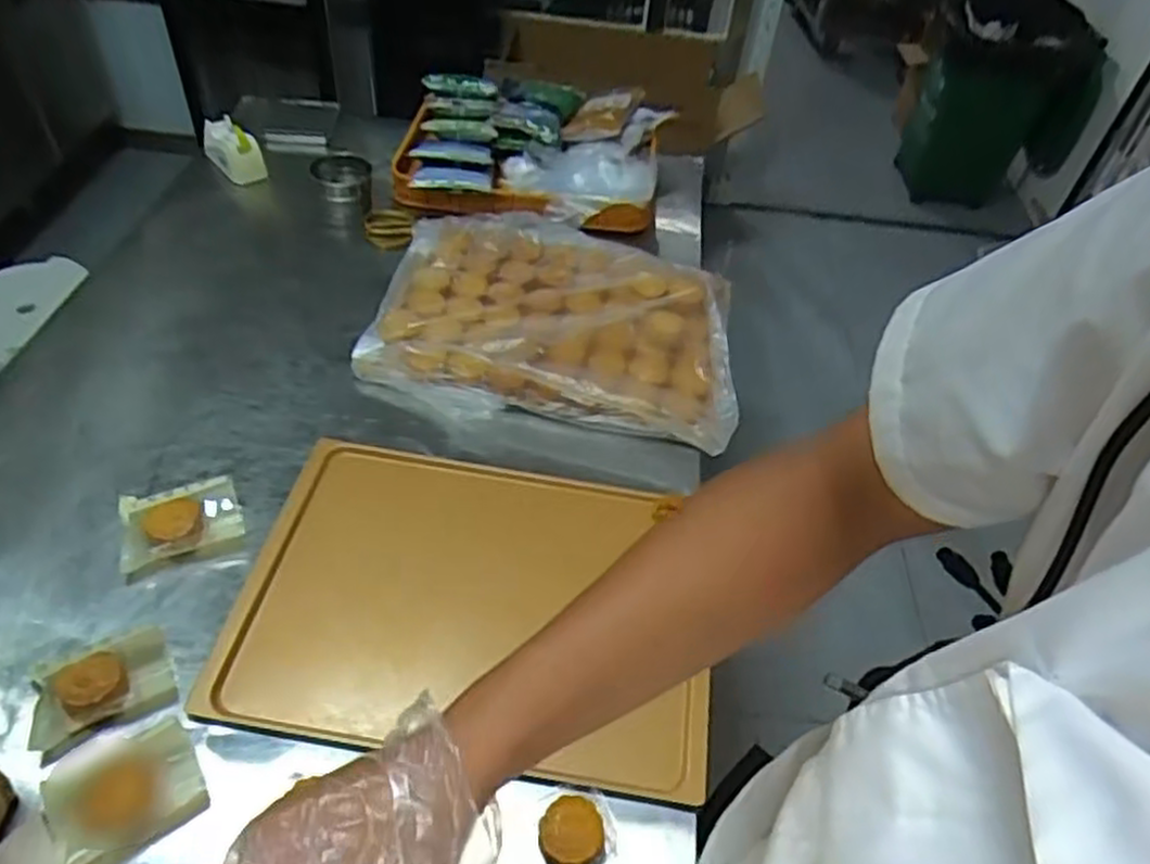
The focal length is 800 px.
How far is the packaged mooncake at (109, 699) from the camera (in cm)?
66.1
